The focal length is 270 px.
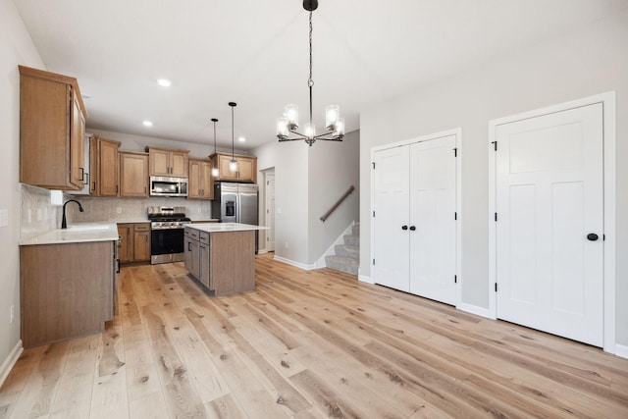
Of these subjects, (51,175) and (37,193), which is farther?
(37,193)

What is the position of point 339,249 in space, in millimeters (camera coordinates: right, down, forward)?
(513, 825, 5609)

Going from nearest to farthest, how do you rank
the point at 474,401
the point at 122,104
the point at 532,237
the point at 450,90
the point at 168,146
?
1. the point at 474,401
2. the point at 532,237
3. the point at 450,90
4. the point at 122,104
5. the point at 168,146

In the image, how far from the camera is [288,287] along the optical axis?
13.6ft

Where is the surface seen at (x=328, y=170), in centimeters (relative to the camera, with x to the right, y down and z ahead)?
(29, -81, 563)

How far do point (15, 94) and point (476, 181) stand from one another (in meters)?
4.34

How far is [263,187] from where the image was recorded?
23.1 feet

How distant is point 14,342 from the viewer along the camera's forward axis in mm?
2111

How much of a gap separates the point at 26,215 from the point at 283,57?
9.45 feet

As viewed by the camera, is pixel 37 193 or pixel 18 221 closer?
pixel 18 221

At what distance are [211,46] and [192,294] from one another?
3.04 metres

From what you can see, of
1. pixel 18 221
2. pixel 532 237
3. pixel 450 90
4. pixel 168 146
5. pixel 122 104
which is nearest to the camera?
pixel 18 221

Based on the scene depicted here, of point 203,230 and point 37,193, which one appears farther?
point 203,230

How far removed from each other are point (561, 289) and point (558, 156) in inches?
48.6

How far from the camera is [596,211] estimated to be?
2.34 m

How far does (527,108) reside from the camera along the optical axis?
107 inches

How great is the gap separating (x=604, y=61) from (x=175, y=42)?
12.5 ft

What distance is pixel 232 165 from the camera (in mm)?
4332

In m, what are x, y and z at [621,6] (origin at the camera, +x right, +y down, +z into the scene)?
(2.42, -1.60, 2.15)

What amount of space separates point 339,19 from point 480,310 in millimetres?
3280

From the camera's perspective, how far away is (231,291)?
380 cm

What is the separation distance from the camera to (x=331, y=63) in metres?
3.01

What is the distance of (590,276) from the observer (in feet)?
7.80
